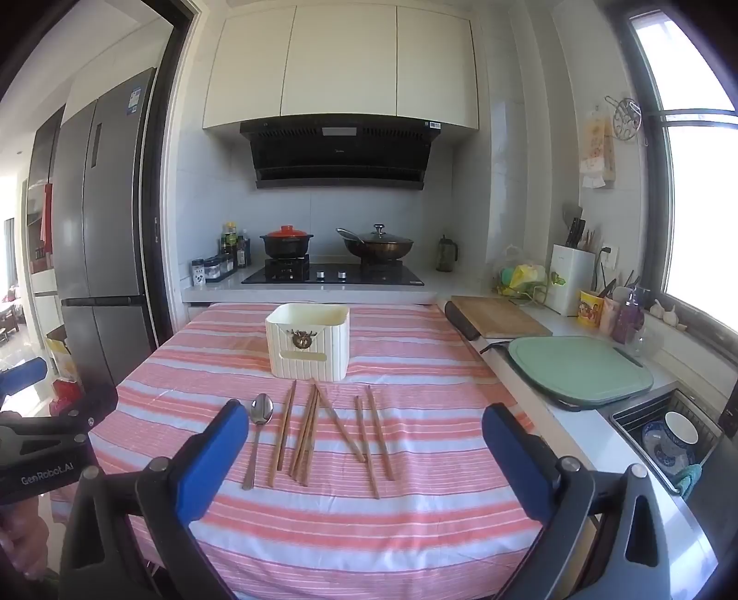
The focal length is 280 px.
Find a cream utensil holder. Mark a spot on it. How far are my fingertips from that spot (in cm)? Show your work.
Where the fingertips would meet: pixel (366, 397), depth: about 12.9 cm
Cream utensil holder: pixel (306, 336), depth: about 52.8 cm
Forward = object depth - fingertip depth = 52.8 - 12.9 = 39.9 cm
Right of the fingertips: about -11.1 cm
Down from the fingertips: about -0.4 cm
Straight-line distance = sqrt(forward^2 + right^2 + down^2) = sqrt(39.9^2 + (-11.1)^2 + (-0.4)^2) = 41.4 cm
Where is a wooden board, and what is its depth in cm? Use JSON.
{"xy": [496, 317], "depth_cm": 73.8}
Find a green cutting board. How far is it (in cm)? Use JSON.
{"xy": [580, 369], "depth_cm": 46.5}
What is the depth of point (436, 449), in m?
0.393
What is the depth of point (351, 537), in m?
0.250
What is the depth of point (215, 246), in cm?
128.1
